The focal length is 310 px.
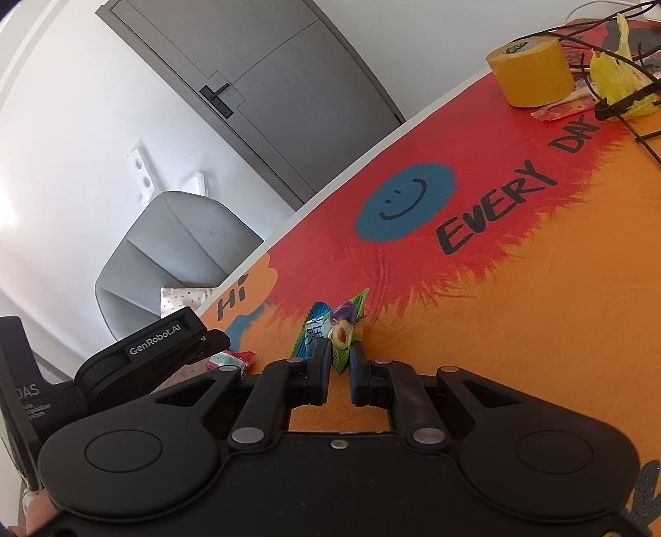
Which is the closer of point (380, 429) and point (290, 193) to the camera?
point (380, 429)

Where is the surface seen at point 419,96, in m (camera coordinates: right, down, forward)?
(0.378, -0.834, 1.258)

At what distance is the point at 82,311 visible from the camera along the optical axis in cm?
170.1

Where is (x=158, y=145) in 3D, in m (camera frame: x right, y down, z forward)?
(-0.991, -0.693, 1.369)

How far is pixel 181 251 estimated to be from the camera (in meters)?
0.760

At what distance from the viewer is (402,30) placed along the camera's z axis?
885mm

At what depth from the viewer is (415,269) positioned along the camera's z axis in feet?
0.623

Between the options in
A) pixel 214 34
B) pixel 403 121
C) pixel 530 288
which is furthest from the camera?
pixel 403 121

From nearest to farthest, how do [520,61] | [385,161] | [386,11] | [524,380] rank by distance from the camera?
[524,380] < [520,61] < [385,161] < [386,11]

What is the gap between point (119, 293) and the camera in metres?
0.666

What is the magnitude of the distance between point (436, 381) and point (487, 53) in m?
0.938

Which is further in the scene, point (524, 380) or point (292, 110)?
point (292, 110)

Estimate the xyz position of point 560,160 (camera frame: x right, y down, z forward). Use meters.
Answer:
(0.149, -0.076, 0.158)

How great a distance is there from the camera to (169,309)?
0.696m

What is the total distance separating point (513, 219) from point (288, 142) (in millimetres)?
1621

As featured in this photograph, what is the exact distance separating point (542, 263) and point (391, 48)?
53.07 inches

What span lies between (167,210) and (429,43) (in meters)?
1.011

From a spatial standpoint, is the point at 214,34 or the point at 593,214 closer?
the point at 593,214

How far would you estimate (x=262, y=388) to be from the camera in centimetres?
7.8

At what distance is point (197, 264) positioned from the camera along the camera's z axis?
779 mm

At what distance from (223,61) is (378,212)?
1567 mm

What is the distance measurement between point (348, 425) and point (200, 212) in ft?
2.387

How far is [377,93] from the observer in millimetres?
1540
